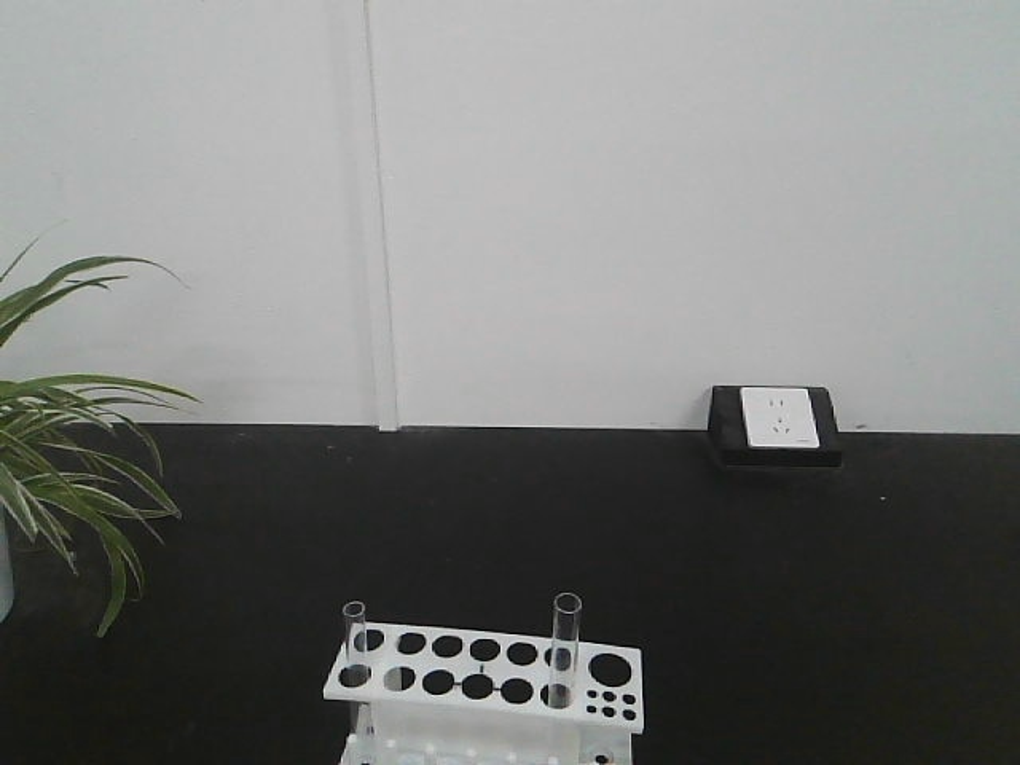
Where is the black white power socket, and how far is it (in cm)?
(751, 426), 98.7 cm
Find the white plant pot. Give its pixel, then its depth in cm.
(5, 520), 70.5 cm
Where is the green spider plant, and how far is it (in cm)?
(64, 437), 80.4 cm
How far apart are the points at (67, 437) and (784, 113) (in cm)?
85.7
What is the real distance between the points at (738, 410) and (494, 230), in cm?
38.2
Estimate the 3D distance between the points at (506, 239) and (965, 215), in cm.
54.9
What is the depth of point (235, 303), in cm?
101.4
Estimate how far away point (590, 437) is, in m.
1.056
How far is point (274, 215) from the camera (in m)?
0.965
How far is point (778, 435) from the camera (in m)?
0.982
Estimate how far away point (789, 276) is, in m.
0.979
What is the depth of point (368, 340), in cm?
101.8
